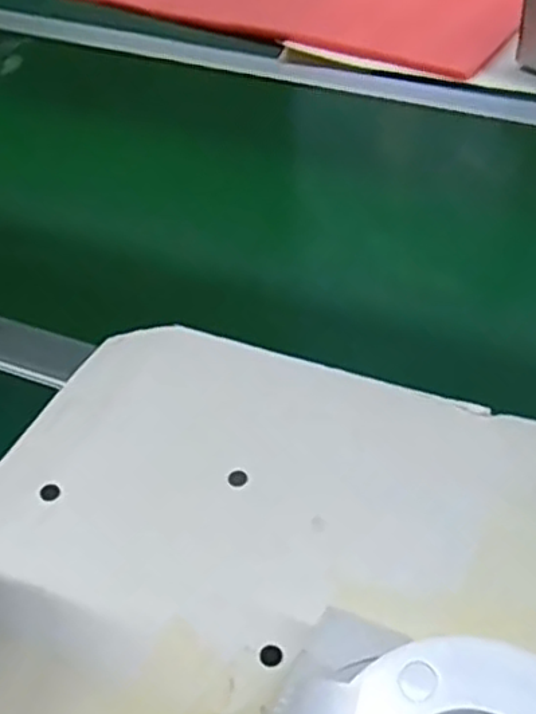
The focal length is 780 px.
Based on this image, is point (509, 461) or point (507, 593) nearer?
point (507, 593)

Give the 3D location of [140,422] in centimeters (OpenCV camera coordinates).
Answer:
(-7.4, 3.9, 46.0)

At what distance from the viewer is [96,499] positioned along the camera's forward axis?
0.42m

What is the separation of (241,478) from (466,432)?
0.426ft

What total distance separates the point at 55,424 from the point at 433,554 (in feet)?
0.77

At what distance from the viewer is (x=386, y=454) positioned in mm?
425

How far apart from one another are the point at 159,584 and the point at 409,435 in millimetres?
159

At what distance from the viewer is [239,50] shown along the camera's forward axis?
2.802ft

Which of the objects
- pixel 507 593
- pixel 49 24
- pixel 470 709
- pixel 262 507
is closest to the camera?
pixel 470 709

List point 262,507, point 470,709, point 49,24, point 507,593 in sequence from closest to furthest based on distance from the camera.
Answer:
point 470,709 < point 507,593 < point 262,507 < point 49,24

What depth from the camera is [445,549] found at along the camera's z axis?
14.84 inches

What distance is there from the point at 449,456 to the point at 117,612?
0.19m

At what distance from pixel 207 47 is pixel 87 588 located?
2.174 ft

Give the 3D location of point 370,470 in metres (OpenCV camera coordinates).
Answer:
(0.056, 0.063, 0.419)

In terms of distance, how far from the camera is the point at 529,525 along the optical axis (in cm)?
38.5

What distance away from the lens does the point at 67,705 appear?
33.8 cm

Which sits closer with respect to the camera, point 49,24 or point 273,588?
point 273,588

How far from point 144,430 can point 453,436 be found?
17.7cm

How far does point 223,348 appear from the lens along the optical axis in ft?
1.62

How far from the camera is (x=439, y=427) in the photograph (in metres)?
0.43

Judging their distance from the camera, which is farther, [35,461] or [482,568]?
[35,461]

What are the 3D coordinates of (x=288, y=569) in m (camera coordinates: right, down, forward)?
(0.010, 0.106, 0.377)

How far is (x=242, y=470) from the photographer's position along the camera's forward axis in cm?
42.9
